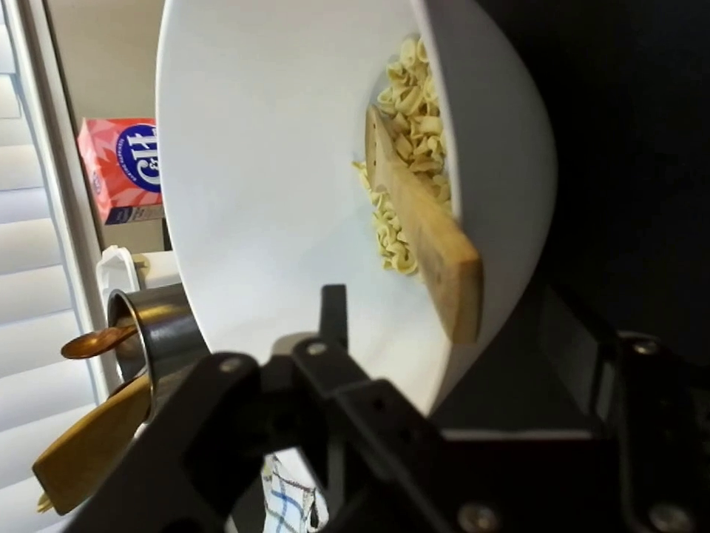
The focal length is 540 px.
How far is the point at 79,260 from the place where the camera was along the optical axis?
0.875 m

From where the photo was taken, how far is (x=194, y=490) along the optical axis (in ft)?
0.274

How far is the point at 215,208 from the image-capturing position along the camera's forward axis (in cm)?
39.4

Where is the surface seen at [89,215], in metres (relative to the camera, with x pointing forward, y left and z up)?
(0.899, 0.441, 0.084)

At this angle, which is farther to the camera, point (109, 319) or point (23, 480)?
point (23, 480)

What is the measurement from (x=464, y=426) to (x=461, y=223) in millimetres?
297

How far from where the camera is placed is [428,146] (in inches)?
14.40

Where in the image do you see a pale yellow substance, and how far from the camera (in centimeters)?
[421,119], 37.4 centimeters

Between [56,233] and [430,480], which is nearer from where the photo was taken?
[430,480]

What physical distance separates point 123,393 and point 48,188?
54.4 cm

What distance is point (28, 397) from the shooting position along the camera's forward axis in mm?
836

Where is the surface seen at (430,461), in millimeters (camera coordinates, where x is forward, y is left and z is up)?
(80, -11, -29)

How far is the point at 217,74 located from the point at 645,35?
0.255 meters

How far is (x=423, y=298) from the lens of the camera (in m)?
0.392

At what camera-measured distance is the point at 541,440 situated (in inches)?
3.81

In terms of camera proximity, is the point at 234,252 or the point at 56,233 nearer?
the point at 234,252

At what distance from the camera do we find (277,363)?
12.7cm

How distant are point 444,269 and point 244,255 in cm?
28.0
